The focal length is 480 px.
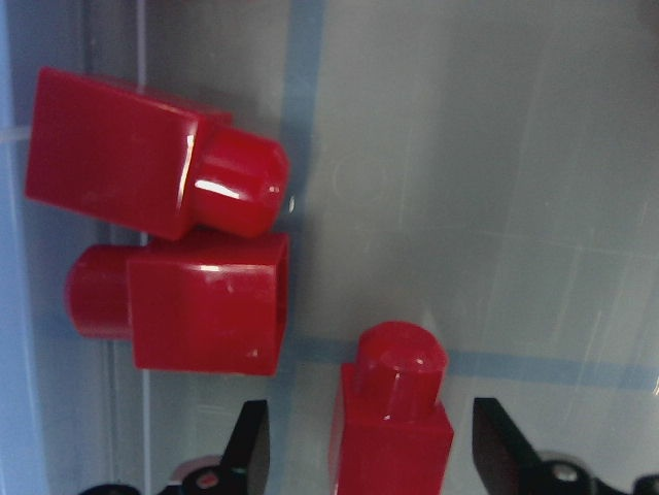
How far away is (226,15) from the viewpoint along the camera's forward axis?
13.4 cm

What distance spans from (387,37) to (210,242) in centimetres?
7.7

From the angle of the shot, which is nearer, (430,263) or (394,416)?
(394,416)

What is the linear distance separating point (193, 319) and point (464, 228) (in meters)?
0.09

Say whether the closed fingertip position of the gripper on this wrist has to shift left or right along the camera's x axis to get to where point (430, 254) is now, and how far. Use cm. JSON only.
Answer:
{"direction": "right", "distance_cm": 2.0}

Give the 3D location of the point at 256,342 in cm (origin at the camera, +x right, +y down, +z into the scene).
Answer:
(-1.9, 2.4, 12.3)

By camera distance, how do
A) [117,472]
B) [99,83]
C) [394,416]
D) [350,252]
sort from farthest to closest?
[117,472]
[350,252]
[394,416]
[99,83]

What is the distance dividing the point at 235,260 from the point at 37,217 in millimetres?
55

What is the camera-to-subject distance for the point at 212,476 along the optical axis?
0.354 feet

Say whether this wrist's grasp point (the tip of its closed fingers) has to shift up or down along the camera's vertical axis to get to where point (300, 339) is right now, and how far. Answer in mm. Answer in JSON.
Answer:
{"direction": "up", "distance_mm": 26}

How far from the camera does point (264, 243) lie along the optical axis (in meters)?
0.13

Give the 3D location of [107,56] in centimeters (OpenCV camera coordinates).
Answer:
(-6.4, -5.5, 13.6)

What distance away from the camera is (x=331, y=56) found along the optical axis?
5.44 inches

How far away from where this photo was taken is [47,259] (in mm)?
132

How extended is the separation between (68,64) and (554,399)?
0.627 ft

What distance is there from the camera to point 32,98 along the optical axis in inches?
4.58

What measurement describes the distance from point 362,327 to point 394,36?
3.63 inches

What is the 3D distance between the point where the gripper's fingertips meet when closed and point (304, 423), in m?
0.03

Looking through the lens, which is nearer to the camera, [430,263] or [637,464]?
[430,263]

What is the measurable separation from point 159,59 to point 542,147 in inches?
4.62

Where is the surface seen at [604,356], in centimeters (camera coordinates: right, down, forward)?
(9.7, 3.8, 17.0)

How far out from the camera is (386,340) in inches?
5.46

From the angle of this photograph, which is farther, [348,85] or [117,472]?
[117,472]

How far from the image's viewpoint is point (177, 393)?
0.555 feet

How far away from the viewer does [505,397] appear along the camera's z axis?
17.4 centimetres

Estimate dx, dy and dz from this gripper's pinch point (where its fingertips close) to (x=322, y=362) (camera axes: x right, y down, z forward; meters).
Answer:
(-0.016, -0.018, 0.007)

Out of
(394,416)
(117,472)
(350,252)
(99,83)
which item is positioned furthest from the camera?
(117,472)
